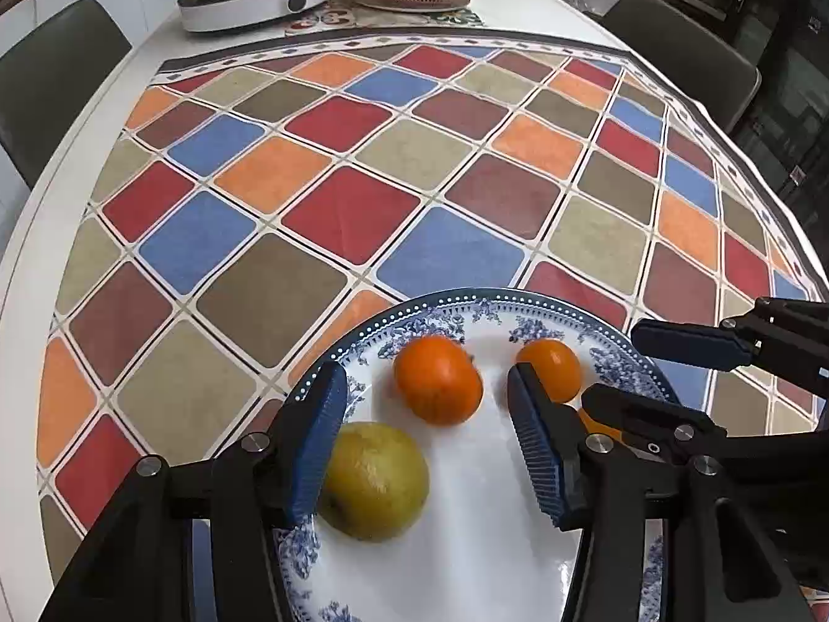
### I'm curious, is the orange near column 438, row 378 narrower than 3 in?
Yep.

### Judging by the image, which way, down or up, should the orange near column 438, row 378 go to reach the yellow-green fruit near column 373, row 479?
Down.

